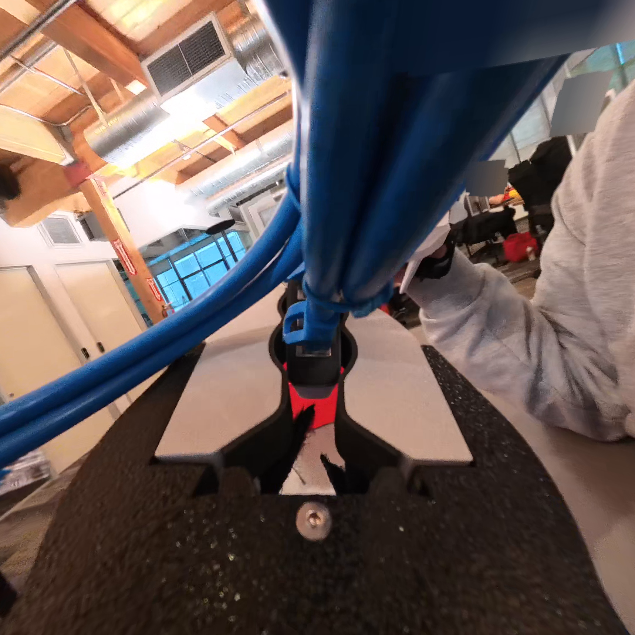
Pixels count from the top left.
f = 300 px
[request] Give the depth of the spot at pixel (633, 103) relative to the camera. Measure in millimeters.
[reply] I'd say 237 mm.
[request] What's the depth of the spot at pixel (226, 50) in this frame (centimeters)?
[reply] That's 211.5 cm.
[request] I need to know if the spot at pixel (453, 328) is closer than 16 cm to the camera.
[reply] Nope
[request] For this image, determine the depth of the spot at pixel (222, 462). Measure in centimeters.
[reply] Around 6.3 cm.
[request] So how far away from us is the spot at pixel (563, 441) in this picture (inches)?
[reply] Roughly 12.7 in from the viewpoint.
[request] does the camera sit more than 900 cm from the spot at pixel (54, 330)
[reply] Nope
